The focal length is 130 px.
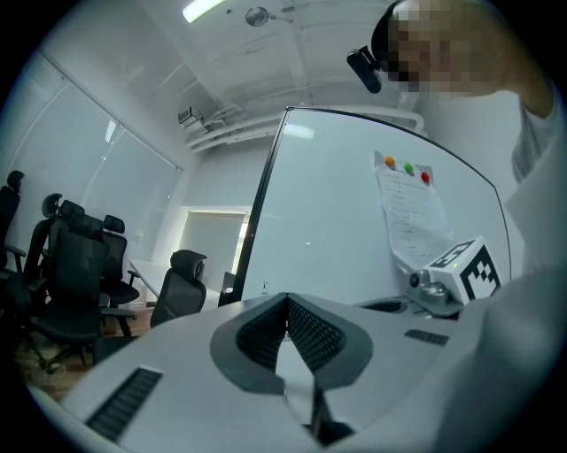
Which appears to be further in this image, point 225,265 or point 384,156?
point 225,265

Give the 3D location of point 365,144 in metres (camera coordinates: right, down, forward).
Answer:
(0.216, -0.218, 0.291)

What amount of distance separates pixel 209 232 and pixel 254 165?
1.100 metres

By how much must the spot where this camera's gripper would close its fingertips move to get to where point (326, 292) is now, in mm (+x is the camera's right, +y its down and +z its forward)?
(64, 60, 99)

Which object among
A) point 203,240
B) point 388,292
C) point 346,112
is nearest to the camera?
point 388,292

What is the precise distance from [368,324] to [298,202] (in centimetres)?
23.0

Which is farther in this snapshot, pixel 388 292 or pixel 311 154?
pixel 311 154

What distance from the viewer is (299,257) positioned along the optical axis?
0.232 m

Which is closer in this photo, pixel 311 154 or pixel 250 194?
pixel 311 154

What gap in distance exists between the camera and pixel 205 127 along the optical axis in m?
1.706

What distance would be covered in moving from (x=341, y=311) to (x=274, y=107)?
242.3 centimetres

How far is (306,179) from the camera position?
0.901 ft

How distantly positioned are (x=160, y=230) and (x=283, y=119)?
228.3 centimetres

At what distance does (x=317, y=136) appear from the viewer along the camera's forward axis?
312 mm

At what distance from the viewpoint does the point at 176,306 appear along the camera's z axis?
24.23 inches

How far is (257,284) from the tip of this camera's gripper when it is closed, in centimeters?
13.8

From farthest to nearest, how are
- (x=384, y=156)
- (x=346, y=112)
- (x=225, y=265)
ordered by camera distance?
(x=225, y=265) > (x=346, y=112) > (x=384, y=156)

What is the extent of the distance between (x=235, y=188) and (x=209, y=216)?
1.886ft

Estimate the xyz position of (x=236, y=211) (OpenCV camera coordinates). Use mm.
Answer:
(-601, -196, 1648)

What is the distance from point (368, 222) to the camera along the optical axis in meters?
0.234

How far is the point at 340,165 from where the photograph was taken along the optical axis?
276mm

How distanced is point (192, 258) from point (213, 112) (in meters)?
2.585

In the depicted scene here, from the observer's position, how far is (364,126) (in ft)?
1.035

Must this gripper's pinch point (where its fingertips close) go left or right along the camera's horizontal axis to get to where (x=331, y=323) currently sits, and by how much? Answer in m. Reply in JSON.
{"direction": "right", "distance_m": 0.018}

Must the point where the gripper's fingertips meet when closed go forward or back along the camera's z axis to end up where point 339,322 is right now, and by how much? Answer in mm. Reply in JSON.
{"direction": "back", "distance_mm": 48}

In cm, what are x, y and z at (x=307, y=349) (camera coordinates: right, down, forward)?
(1.6, 8.6, 7.2)

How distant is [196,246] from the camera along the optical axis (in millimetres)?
1698
